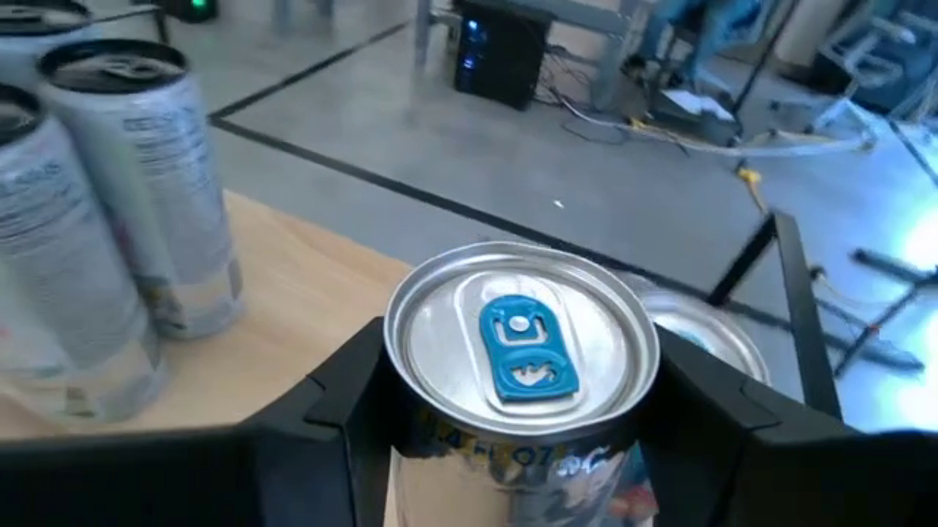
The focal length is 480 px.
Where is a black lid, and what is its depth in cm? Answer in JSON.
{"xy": [115, 66], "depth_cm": 20.2}
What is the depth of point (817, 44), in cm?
359.8
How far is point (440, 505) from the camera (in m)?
0.090
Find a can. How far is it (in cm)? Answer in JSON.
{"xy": [522, 337], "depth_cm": 9.0}
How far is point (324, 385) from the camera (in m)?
0.072
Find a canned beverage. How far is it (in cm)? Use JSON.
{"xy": [79, 352], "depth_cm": 20.4}
